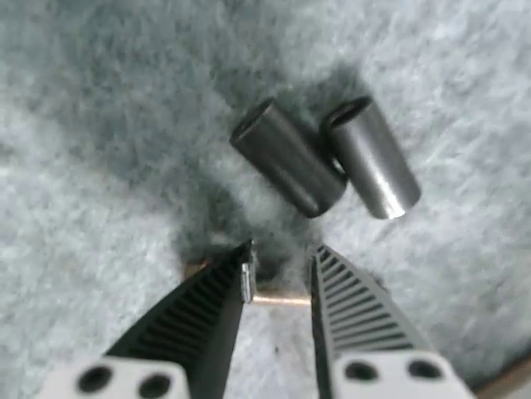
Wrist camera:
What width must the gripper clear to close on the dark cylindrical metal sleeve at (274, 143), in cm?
1.7 centimetres
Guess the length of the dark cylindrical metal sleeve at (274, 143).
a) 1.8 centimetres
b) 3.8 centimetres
b
